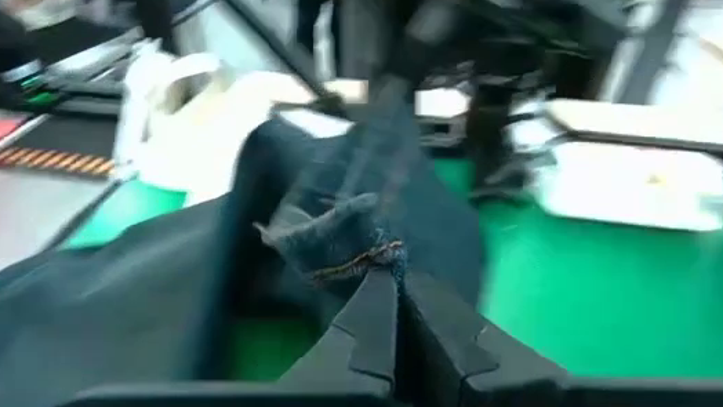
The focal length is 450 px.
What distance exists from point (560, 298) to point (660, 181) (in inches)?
6.39

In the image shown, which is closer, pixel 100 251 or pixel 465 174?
pixel 100 251

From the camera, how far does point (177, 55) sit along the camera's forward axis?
479mm

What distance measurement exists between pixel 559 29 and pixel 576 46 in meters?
0.011

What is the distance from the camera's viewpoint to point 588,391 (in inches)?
1.38

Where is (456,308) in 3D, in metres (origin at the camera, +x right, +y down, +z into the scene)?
(0.017, 0.019, 0.079)

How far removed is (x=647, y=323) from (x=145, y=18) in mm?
536

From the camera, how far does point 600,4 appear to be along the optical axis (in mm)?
210

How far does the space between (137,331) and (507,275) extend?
28.6 cm

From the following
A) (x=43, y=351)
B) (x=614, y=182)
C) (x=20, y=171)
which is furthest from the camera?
(x=20, y=171)

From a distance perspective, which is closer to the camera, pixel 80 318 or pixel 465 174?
pixel 80 318

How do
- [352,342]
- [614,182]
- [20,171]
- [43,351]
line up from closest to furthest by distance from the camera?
1. [352,342]
2. [43,351]
3. [614,182]
4. [20,171]

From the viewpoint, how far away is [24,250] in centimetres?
152.7

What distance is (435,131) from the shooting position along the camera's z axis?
1.809 feet

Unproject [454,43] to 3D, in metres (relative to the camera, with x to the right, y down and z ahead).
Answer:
(0.043, -0.074, 0.210)

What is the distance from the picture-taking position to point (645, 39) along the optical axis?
163.6 cm

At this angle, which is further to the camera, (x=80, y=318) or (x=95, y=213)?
(x=95, y=213)

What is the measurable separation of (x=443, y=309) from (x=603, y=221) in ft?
1.393

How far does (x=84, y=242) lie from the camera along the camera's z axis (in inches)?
15.40

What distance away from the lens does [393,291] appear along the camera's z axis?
88mm

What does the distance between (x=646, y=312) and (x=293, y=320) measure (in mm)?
272

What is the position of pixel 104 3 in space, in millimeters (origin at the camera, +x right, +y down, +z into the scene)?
(-1258, -978, 2150)

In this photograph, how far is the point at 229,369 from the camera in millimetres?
282
